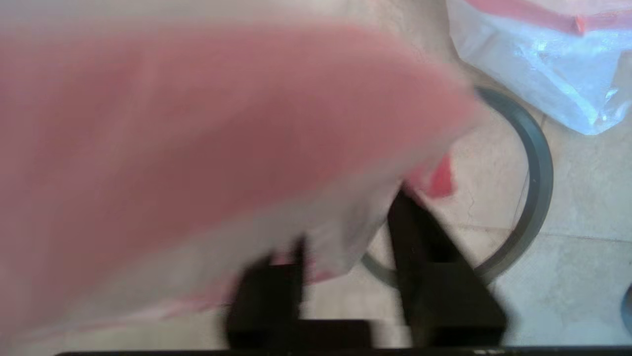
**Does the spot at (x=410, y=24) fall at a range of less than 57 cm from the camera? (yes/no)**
yes

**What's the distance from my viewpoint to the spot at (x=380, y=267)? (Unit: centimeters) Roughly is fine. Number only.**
39

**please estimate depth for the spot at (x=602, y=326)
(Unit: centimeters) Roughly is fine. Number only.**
47

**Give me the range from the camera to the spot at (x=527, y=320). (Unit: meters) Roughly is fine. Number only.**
0.45

